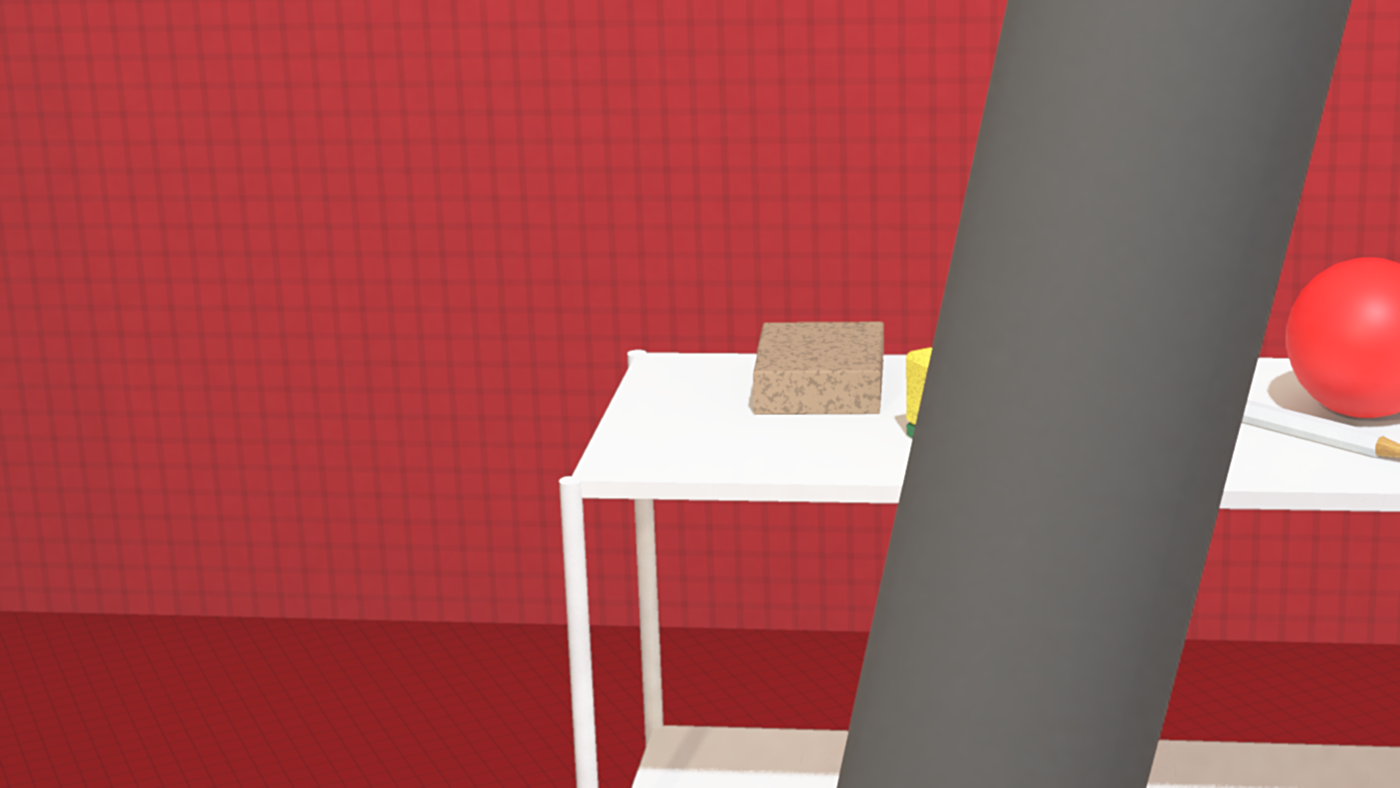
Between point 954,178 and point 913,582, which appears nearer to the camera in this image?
point 913,582

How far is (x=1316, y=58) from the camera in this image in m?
0.333

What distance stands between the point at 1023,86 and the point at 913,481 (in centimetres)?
6.1

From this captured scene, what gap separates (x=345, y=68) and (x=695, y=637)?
0.839m

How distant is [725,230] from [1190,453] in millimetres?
2754

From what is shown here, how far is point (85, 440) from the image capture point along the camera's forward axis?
3.303 m

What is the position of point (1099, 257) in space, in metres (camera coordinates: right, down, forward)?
(0.053, -0.018, 0.335)

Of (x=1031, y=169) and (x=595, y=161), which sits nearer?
(x=1031, y=169)

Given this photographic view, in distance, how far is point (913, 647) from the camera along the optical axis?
36.2cm

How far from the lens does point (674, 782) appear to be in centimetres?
119.1

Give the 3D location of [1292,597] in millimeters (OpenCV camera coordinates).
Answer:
(734, 252, 3144)

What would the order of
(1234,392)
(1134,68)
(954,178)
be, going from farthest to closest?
(954,178) > (1234,392) > (1134,68)

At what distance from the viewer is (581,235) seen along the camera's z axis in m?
3.120

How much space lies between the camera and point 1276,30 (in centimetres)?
32.6

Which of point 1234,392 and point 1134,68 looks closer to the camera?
point 1134,68

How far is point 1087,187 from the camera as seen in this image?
333 mm

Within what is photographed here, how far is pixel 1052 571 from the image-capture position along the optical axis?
1.143 ft

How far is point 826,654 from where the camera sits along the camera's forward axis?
317.6 cm

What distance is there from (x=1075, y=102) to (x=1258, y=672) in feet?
9.338

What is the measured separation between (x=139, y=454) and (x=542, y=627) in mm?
571

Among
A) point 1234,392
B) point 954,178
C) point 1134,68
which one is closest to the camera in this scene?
point 1134,68

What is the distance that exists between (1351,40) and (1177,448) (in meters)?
2.692

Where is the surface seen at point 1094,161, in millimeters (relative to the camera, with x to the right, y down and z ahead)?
(52, -30, 332)
